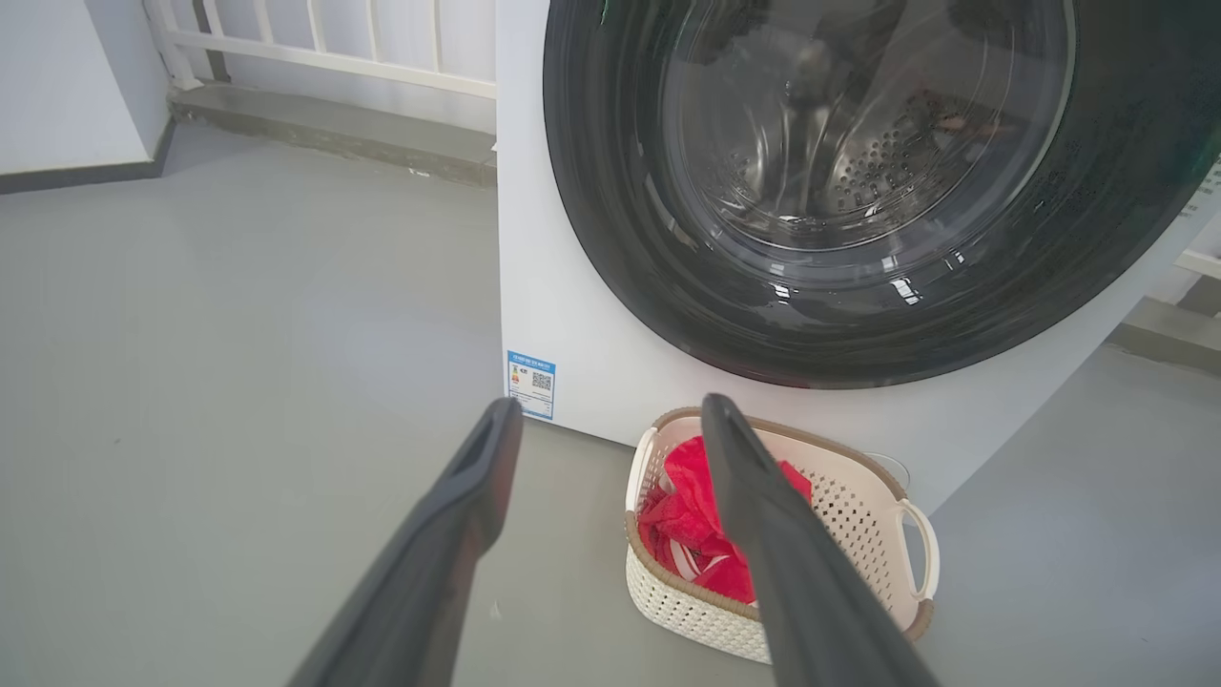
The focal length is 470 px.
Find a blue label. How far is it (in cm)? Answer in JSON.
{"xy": [530, 385], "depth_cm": 62.4}
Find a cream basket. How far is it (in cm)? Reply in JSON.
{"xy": [849, 515], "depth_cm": 59.4}
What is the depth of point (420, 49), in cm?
105.9
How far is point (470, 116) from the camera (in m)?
1.184
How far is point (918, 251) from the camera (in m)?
0.444
